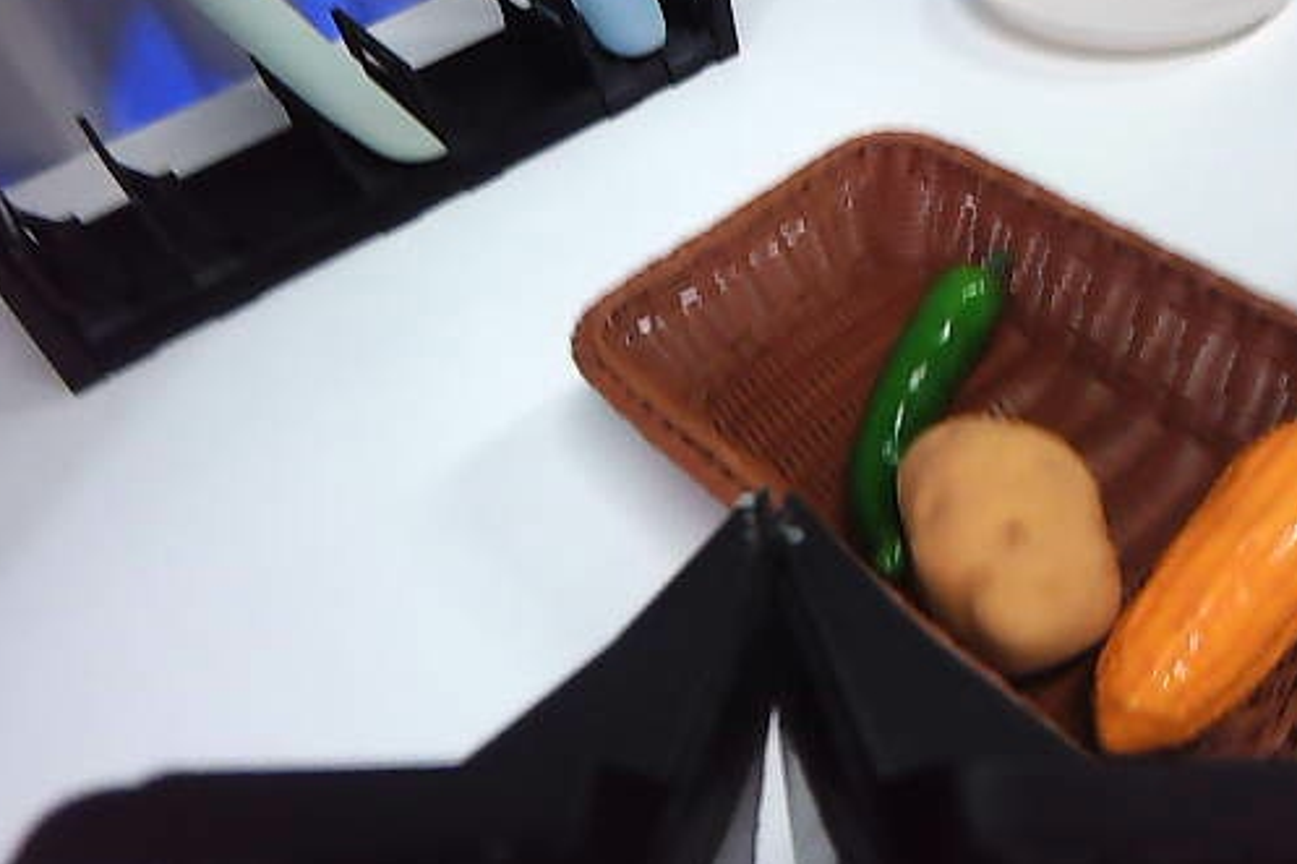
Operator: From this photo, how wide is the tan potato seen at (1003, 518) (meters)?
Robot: approximately 0.060 m
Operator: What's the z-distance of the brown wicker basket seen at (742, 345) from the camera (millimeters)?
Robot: approximately 499 mm
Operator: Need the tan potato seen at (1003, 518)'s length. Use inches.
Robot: approximately 3.3 in
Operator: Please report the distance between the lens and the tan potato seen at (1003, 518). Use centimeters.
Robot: approximately 36.1 cm
